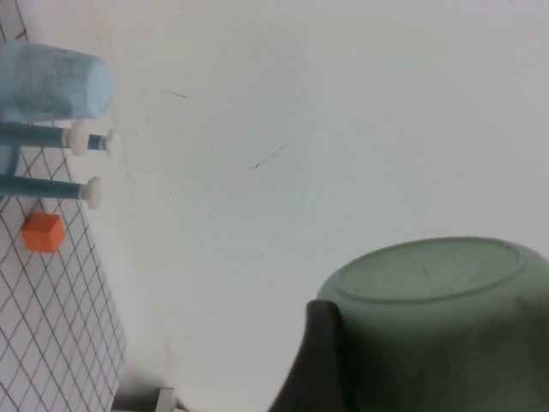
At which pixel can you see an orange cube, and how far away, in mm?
[43,233], 658 mm

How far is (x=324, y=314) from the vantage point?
0.107 m

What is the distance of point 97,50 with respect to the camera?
2.100 feet

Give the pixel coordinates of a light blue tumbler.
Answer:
[54,81]

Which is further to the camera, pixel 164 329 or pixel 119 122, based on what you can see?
pixel 164 329

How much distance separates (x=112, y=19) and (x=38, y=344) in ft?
1.443

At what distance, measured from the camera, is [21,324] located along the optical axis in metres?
0.667

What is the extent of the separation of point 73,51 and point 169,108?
18.8 cm

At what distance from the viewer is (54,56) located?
49.4 cm

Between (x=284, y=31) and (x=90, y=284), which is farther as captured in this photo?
(x=90, y=284)

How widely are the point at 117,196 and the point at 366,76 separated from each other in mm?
410

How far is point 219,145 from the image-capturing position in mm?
714

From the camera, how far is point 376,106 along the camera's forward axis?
660 millimetres

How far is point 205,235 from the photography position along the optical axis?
0.829 meters

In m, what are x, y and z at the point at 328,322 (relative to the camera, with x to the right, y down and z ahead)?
(0.010, 0.022, 0.103)

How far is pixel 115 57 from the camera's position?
643 millimetres

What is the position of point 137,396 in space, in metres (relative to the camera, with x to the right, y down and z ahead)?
(-0.308, 0.413, 1.168)

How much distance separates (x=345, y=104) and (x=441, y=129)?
12.9 centimetres
